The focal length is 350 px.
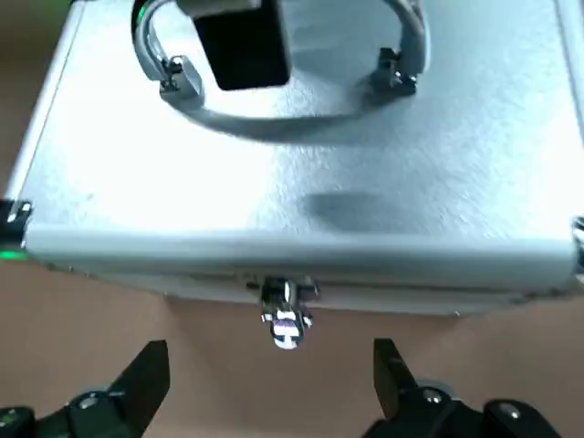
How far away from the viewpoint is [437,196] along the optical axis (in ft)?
0.42

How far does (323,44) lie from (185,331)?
230 millimetres

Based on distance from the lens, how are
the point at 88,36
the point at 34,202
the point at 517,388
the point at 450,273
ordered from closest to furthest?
the point at 450,273
the point at 34,202
the point at 88,36
the point at 517,388

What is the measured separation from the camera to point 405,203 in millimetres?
129

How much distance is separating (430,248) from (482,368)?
17.2 centimetres

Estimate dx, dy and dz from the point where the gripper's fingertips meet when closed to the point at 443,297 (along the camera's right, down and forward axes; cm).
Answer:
(7.8, -1.9, 0.7)

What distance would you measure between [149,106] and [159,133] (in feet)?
0.05

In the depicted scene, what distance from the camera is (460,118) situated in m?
0.14

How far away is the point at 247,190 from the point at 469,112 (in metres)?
0.09

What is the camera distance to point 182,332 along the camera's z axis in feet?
0.92

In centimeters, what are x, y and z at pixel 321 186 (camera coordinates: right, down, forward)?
(1.1, -1.3, 13.5)

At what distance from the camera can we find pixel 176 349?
0.28 meters

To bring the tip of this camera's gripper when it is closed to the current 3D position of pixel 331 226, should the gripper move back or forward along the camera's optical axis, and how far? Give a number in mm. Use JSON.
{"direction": "back", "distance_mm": 26}

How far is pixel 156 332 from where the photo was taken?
283 millimetres

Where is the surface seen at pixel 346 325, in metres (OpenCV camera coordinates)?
(0.040, 0.078, 0.264)

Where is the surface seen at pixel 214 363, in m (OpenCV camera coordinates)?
(-0.060, 0.109, 0.269)

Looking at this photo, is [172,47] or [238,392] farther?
[238,392]

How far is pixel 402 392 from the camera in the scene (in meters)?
0.11

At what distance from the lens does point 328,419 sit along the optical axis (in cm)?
24.5

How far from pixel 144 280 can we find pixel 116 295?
5.22 inches

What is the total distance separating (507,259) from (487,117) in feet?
0.18

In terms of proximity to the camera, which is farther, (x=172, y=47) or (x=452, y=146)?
(x=172, y=47)

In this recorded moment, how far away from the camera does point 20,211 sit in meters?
0.15

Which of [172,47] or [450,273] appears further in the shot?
[172,47]

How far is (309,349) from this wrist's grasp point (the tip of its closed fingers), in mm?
116

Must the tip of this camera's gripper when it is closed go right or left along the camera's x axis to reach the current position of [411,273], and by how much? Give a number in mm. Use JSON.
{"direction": "right", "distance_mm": 51}

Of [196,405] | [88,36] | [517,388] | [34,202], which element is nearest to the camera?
[34,202]
